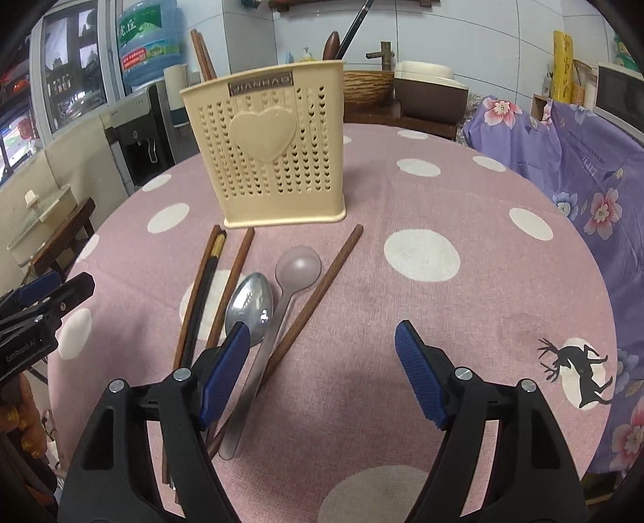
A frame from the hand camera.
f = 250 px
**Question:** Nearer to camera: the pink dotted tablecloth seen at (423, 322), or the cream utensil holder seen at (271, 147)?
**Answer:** The pink dotted tablecloth, by the look of it.

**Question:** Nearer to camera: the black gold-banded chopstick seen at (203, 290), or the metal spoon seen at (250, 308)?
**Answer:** The metal spoon, by the look of it.

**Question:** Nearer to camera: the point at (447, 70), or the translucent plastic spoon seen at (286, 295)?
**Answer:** The translucent plastic spoon seen at (286, 295), by the look of it.

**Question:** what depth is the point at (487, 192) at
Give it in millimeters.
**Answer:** 286 millimeters or so.

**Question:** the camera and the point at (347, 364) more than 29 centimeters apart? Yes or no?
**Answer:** No

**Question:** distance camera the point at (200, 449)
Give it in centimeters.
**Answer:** Looks like 4 centimeters.

